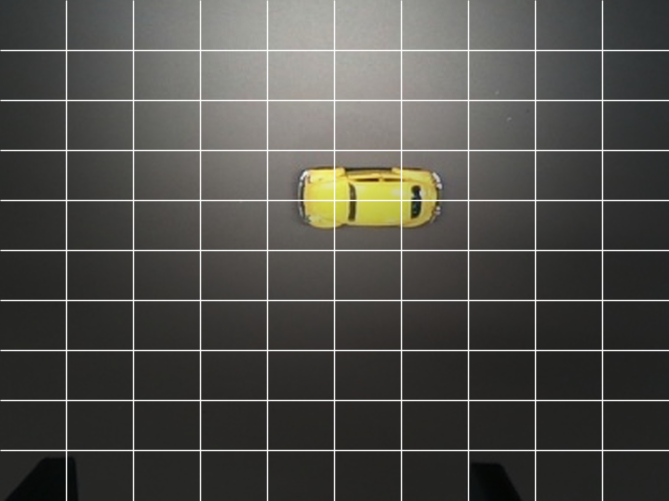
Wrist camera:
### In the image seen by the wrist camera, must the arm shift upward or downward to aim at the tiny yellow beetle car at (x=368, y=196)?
up

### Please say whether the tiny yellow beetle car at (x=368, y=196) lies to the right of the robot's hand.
Yes.

